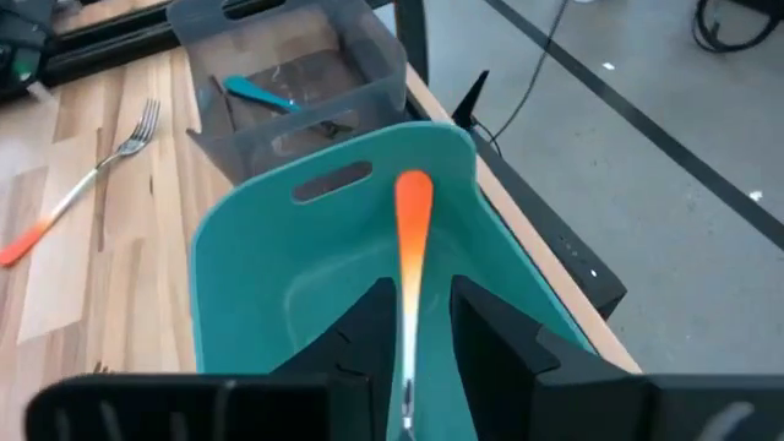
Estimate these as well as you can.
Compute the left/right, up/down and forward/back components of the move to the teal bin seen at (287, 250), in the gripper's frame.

left by 7.0 cm / down by 4.2 cm / forward by 11.6 cm

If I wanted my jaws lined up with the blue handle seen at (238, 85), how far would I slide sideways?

left by 15.1 cm

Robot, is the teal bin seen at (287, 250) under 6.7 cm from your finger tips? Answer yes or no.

no

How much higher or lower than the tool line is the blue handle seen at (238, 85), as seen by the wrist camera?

up by 4.5 cm

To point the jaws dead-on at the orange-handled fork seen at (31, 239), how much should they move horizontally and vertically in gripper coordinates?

left by 28.6 cm / down by 6.3 cm

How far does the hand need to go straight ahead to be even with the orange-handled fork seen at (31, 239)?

18.2 cm

